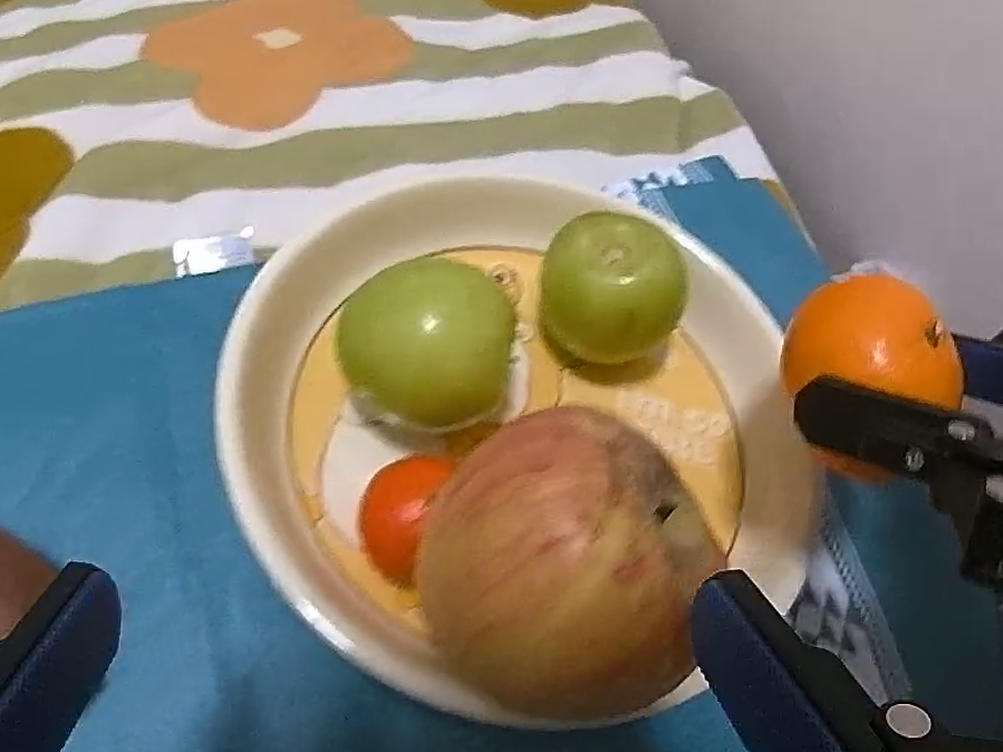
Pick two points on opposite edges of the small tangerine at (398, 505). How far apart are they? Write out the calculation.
Actual size ≈ 3.5 cm
Opposite edges: (375, 572), (416, 454)
Apparent size = sqrt((416 - 375)^2 + (572 - 454)^2) = 125 px
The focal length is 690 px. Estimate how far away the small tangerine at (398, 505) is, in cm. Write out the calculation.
Distance = focal length * actual size / apparent size = 690 * 3.5 / 125 = 19.3 cm
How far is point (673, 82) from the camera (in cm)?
66.3
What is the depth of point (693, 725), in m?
0.185
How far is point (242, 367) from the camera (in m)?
0.201
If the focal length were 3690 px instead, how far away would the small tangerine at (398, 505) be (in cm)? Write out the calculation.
Distance = focal length * actual size / apparent size = 3690 * 3.5 / 125 = 103.3 cm
